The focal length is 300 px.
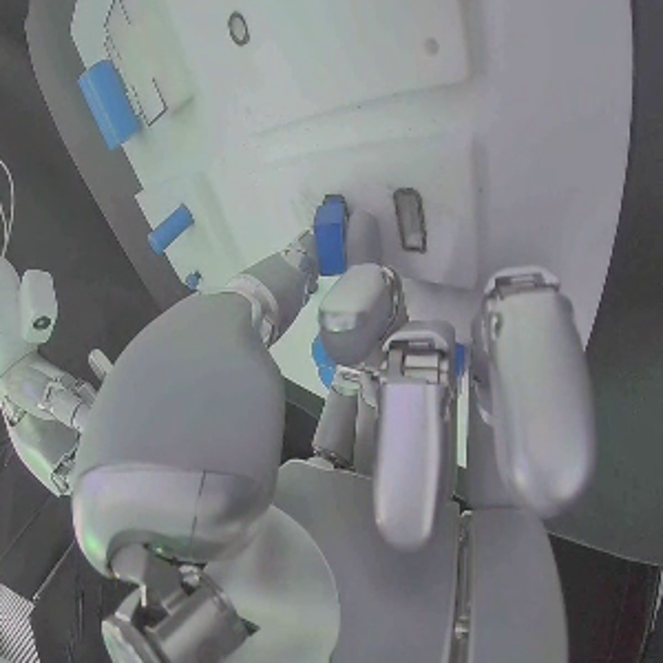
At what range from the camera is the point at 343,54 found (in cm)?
8.4

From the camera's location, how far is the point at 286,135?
0.425 feet

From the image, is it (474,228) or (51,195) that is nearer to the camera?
(474,228)

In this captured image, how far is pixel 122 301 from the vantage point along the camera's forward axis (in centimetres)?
93.2

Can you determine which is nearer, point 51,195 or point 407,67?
point 407,67

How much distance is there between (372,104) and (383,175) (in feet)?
0.073

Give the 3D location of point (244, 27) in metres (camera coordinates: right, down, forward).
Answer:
(-0.034, -0.101, 0.094)

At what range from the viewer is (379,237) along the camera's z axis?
0.126m

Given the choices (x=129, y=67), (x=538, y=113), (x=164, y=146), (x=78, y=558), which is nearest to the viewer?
(x=538, y=113)

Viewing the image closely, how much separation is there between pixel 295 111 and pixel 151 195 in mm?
214

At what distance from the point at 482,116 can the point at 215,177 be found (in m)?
0.169

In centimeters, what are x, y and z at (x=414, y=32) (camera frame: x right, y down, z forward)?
(2.6, -7.0, 6.9)

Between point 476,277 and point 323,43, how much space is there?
9.2 cm

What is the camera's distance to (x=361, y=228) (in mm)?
118

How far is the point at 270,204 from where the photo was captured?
16.2 centimetres

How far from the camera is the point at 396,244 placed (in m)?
0.126

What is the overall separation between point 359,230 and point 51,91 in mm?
589

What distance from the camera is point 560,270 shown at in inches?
3.72

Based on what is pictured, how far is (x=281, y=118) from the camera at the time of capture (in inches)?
4.57

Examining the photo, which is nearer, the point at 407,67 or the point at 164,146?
the point at 407,67

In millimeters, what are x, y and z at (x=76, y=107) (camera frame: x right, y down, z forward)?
(-359, -250, 273)

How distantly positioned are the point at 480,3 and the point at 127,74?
0.701 feet

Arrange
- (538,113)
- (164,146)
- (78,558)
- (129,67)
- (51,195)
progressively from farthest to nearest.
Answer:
(78,558) > (51,195) > (164,146) > (129,67) > (538,113)
